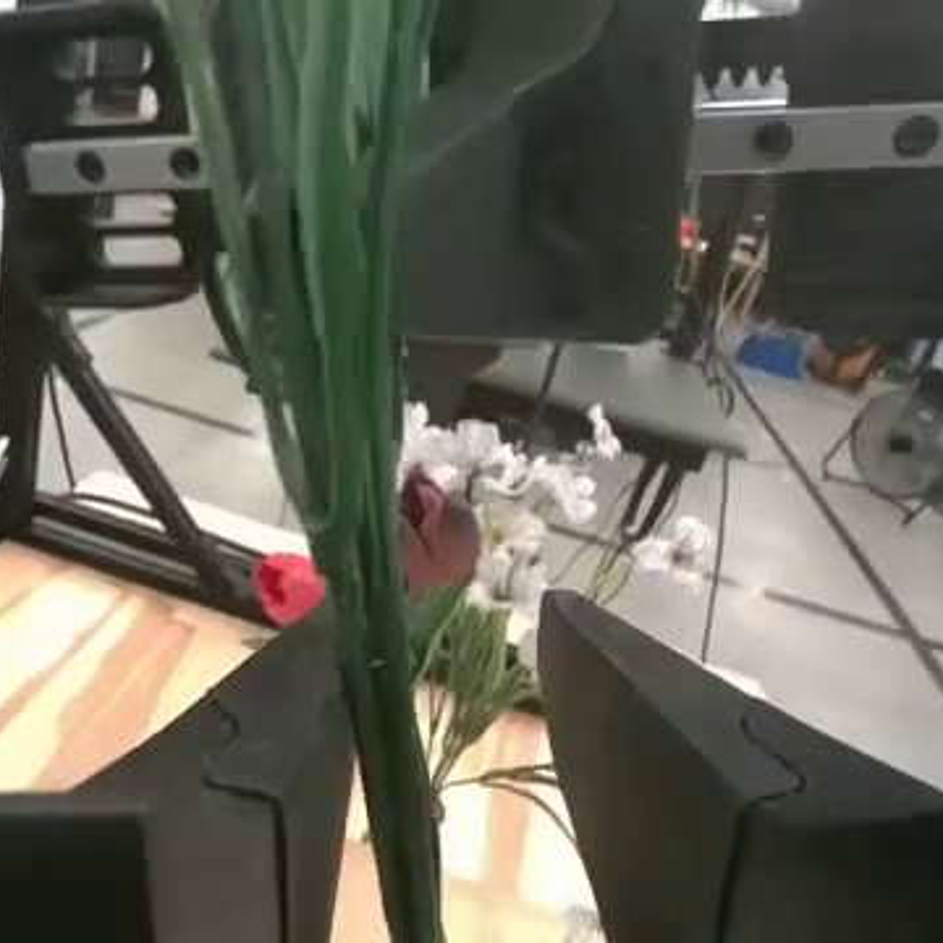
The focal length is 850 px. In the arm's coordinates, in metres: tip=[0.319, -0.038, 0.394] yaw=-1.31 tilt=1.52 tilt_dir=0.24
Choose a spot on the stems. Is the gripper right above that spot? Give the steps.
Stems: at (354, 394)
Where the gripper would land: below the picture
Gap right in the picture: about -0.021 m
Gap up in the picture: about -0.013 m (measured parallel to the ground, though from here the point appears above the landing spot)
Picture right, in the arm's axes = (cos(yaw), sin(yaw)) = (cos(-1.31), sin(-1.31)) = (0.258, -0.966)
Picture up, in the arm's axes = (-sin(yaw), cos(yaw)) = (0.966, 0.258)
Move = gap right * picture right + gap up * picture up = -0.021 * (0.258, -0.966) + (-0.013) * (0.966, 0.258) = (-0.018, 0.017) m
Target = tip + move = (0.319, -0.038) + (-0.018, 0.017) = (0.301, -0.021) m
Length of the move = sqrt((-0.018)^2 + 0.017^2) = 0.025 m
Lined up (within 0.02 m)? 0.025 >= 0.02, so no
